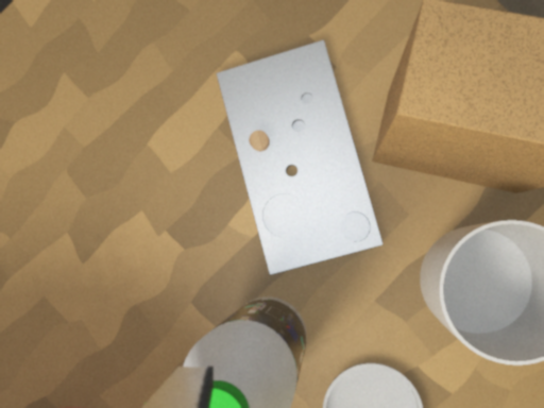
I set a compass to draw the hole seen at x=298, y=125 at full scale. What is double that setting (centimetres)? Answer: 1.1
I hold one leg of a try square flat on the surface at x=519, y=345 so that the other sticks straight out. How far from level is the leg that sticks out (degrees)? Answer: 1
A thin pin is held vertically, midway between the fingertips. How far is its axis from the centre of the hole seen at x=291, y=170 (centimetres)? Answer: 9.5
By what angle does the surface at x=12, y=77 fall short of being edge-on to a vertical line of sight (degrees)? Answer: 90
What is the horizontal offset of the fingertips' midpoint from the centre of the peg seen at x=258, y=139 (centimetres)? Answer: 12.8
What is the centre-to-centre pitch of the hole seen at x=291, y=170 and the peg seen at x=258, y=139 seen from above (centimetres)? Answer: 3.4
